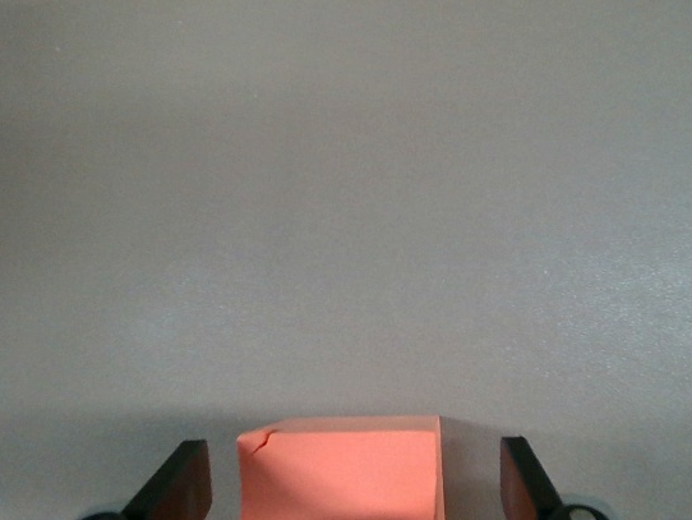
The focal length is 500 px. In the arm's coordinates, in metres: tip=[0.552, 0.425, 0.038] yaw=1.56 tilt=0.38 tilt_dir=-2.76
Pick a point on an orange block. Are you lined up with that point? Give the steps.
Orange block: at (341, 493)
Going straight down, the gripper lands at: (356, 446)
Error right in the image ~ 0.000 m
Error up in the image ~ -0.010 m
Image right, in the arm's axes = (cos(yaw), sin(yaw)) = (cos(1.56), sin(1.56)) = (0.011, 1.000)
Image up, in the arm's axes = (-sin(yaw), cos(yaw)) = (-1.000, 0.011)
Move = error right * image right + error up * image up = 0.000 * (0.011, 1.000) + (-0.010) * (-1.000, 0.011) = (0.010, 0.000) m
New position = tip + move = (0.552, 0.425) + (0.010, 0.000) = (0.562, 0.425) m
Length of the move = sqrt(0.010**2 + 0.000**2) = 0.010 m
Lined up (within 0.02 m)? 0.010 < 0.02, so yes
